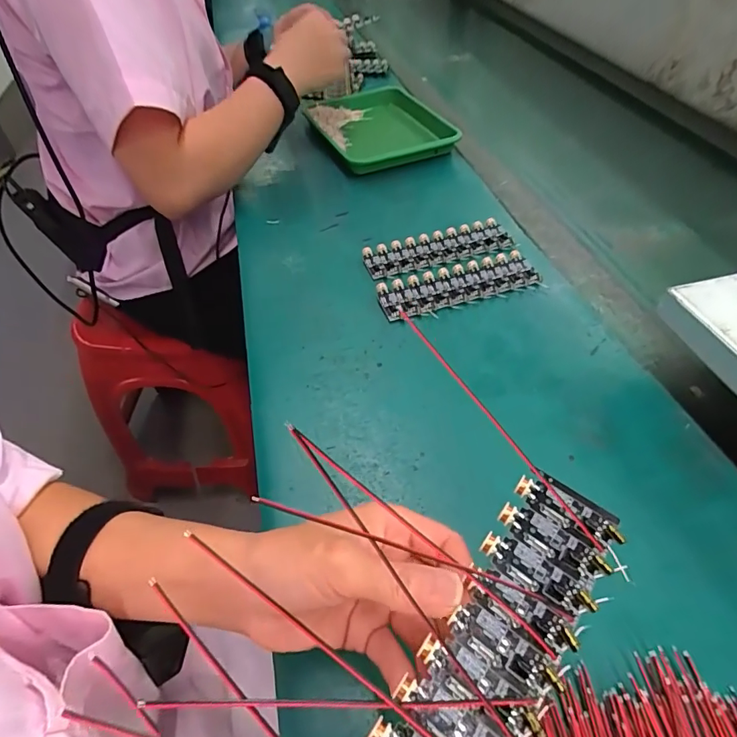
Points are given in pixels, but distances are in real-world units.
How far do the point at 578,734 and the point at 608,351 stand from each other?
26.6cm

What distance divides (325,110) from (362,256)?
0.37 metres

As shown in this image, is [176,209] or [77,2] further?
[176,209]

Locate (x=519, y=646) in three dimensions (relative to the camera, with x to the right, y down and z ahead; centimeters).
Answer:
(5.7, 10.4, 16.8)

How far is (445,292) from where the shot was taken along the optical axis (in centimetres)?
42.1

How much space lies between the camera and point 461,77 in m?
0.98

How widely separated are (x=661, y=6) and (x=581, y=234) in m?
0.67

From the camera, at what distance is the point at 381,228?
49.6 centimetres

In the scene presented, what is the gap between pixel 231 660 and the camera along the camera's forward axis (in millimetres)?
338

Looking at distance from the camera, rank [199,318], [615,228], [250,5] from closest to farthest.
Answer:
[615,228], [199,318], [250,5]

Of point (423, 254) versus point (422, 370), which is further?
point (423, 254)

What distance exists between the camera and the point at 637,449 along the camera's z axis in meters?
0.31

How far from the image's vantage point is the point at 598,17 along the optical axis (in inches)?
39.87

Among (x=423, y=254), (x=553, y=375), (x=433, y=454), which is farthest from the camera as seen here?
(x=423, y=254)

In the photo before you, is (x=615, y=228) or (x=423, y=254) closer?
(x=423, y=254)

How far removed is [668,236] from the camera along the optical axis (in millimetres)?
517

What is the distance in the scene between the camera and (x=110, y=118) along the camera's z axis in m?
0.42

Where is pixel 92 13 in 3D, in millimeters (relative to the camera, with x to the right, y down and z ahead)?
(-229, -294, 372)

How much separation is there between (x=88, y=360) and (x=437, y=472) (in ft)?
2.34

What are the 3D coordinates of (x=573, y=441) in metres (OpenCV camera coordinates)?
(0.145, 0.051, 0.317)

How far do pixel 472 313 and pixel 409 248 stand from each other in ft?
0.37

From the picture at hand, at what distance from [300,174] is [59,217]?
35.8 centimetres

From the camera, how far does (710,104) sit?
2.493ft
